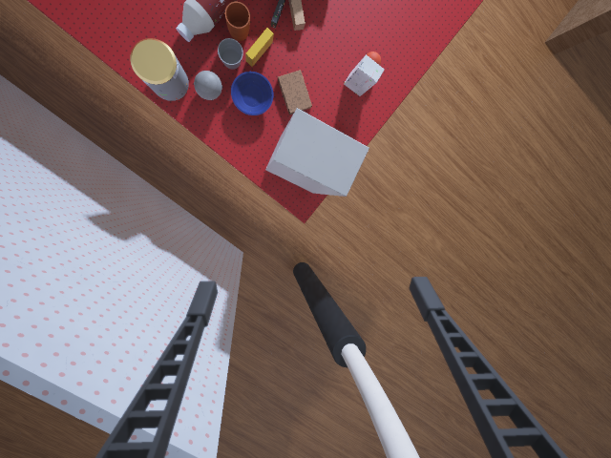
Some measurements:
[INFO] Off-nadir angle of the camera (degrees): 13
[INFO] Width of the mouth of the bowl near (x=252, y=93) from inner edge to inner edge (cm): 8.1
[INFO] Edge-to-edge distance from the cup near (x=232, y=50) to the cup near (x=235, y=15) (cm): 1.3
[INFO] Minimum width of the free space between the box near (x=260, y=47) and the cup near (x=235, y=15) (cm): 2.4
